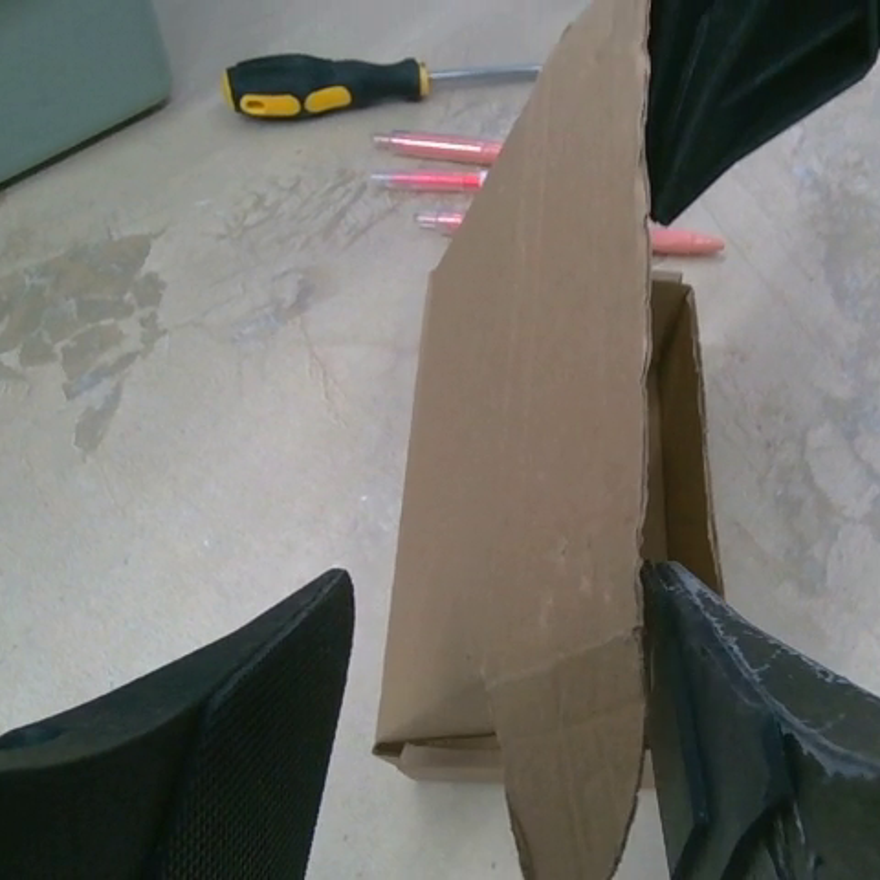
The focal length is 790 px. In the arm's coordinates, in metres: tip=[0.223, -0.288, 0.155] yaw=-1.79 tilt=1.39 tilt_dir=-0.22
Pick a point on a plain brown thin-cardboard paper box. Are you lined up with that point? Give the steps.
Plain brown thin-cardboard paper box: at (543, 384)
Going straight down, the gripper lands at: (513, 735)
Error right in the picture: about 0.007 m
Error up in the picture: about 0.043 m
Picture right, in the arm's axes = (cos(yaw), sin(yaw)) = (cos(-1.79), sin(-1.79)) = (-0.217, -0.976)
Picture up, in the arm's axes = (-sin(yaw), cos(yaw)) = (0.976, -0.217)
Move = error right * picture right + error up * picture up = 0.007 * (-0.217, -0.976) + 0.043 * (0.976, -0.217) = (0.040, -0.016) m
New position = tip + move = (0.223, -0.288) + (0.040, -0.016) = (0.263, -0.304) m
Length of the move = sqrt(0.040^2 + (-0.016)^2) = 0.043 m
Lined up (within 0.02 m)? 0.043 >= 0.02, so no
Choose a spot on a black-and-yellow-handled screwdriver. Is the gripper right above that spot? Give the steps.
Black-and-yellow-handled screwdriver: at (279, 87)
Going straight down, the gripper lands at: (513, 735)
Error right in the picture: about -0.123 m
Error up in the picture: about 0.299 m
Picture right, in the arm's axes = (cos(yaw), sin(yaw)) = (cos(-1.79), sin(-1.79)) = (-0.217, -0.976)
Picture up, in the arm's axes = (-sin(yaw), cos(yaw)) = (0.976, -0.217)
Move = error right * picture right + error up * picture up = -0.123 * (-0.217, -0.976) + 0.299 * (0.976, -0.217) = (0.319, 0.055) m
New position = tip + move = (0.223, -0.288) + (0.319, 0.055) = (0.542, -0.233) m
Length of the move = sqrt(0.319^2 + 0.055^2) = 0.324 m
Lined up (within 0.02 m)? 0.324 >= 0.02, so no
